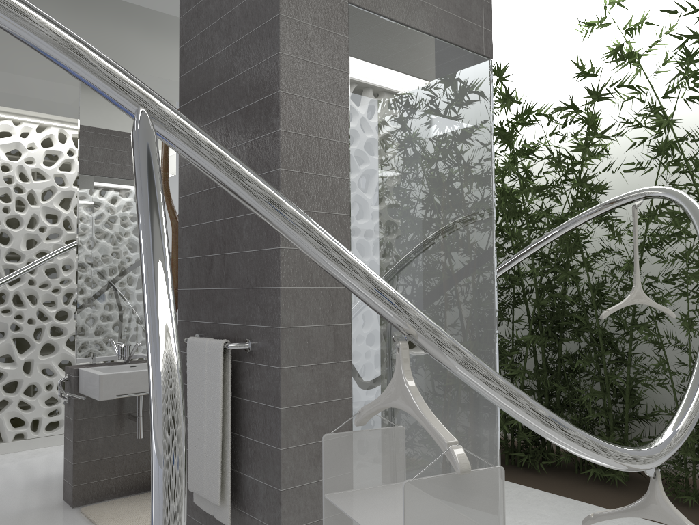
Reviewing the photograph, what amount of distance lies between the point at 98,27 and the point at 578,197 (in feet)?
15.5

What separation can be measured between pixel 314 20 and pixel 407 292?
42.5 inches

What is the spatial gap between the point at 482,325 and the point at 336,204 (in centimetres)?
96

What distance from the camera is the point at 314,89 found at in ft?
7.06

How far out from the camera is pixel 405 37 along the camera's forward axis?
2470 millimetres

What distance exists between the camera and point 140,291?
164 inches

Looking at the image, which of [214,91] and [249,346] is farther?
[214,91]

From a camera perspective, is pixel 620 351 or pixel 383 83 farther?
pixel 620 351

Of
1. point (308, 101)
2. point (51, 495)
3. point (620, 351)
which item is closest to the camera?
point (308, 101)

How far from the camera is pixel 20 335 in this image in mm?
5714

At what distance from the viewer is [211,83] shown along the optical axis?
2.44 m

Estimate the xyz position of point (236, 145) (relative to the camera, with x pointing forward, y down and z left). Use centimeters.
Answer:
(227, -44, 42)

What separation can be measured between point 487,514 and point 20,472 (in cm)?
450

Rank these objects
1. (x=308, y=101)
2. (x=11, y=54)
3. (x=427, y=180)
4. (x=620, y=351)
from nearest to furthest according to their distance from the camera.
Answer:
1. (x=308, y=101)
2. (x=427, y=180)
3. (x=620, y=351)
4. (x=11, y=54)

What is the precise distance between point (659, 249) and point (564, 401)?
1413 mm

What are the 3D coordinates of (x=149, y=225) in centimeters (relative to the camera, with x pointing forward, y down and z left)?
(83, -5, 27)

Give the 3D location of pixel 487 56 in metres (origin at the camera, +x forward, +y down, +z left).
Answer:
(2.82, -0.96, -0.64)

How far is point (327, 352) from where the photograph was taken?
2141mm

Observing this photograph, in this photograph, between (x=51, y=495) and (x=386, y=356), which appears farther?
(x=51, y=495)

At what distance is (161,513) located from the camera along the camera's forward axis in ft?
2.20

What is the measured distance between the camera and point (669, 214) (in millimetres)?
4356

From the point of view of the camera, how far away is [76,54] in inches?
36.9

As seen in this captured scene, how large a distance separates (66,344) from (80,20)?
11.7 feet
